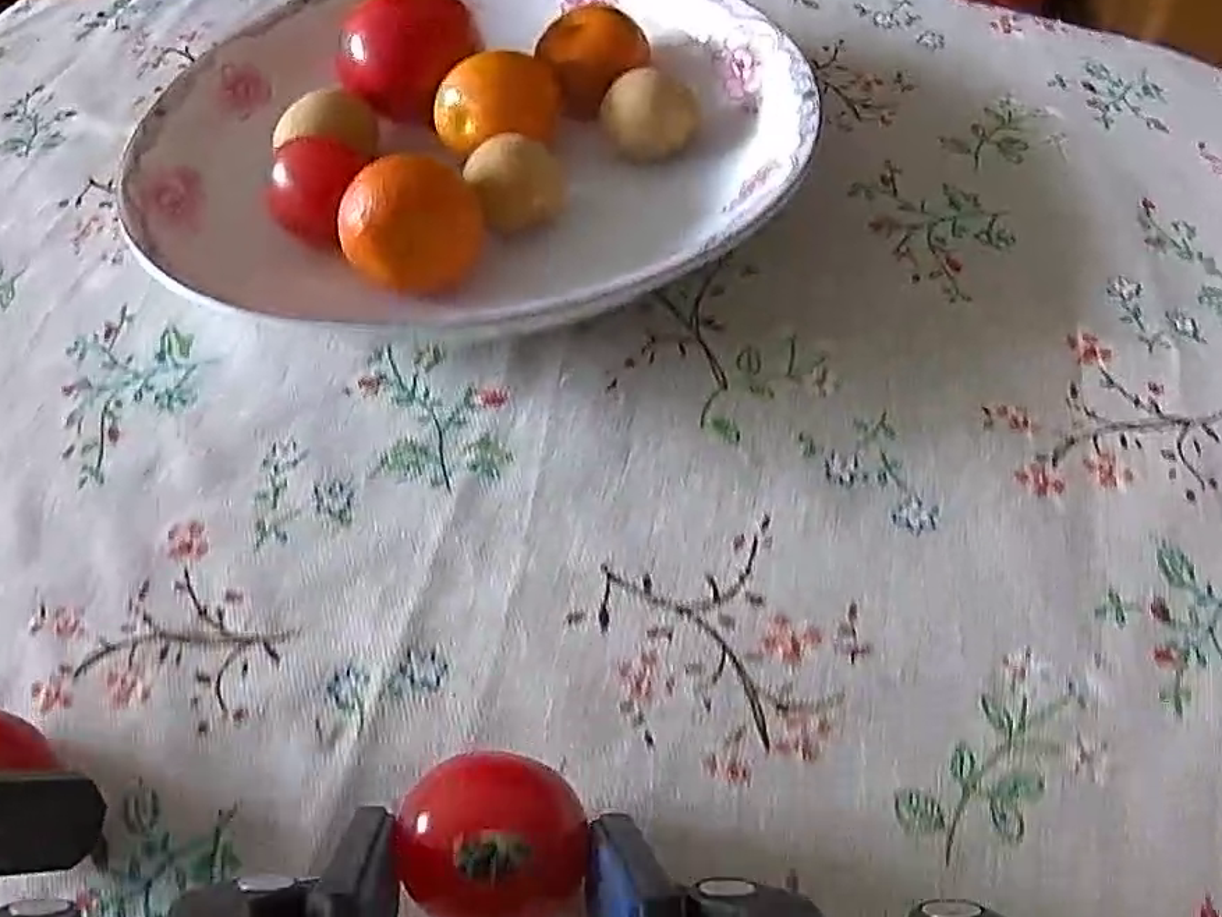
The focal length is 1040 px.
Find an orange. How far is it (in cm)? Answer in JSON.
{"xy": [411, 222], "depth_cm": 22.5}
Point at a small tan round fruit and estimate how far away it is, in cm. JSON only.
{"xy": [513, 172], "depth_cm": 23.9}
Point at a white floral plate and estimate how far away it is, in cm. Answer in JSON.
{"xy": [636, 229], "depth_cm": 24.8}
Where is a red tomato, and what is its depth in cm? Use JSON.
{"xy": [489, 838], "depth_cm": 13.6}
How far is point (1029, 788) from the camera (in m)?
0.17
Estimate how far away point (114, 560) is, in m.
0.23
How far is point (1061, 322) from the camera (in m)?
0.22
